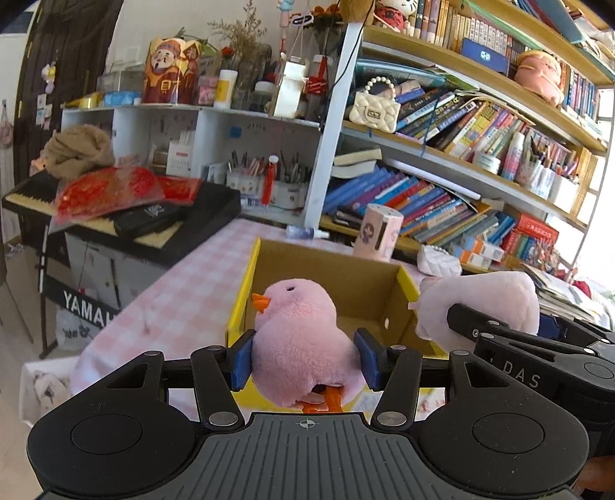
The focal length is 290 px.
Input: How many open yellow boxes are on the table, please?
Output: Just one.
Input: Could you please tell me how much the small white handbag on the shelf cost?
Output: I'm sorry, but the photo can't show what the handbag cost.
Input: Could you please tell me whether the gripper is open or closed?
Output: The gripper is partly open, with its fingers apart around a pink plush toy.
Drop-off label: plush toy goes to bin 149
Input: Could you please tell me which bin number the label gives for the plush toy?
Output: Bin 149.
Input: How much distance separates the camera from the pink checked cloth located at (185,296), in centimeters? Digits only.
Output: 44.4
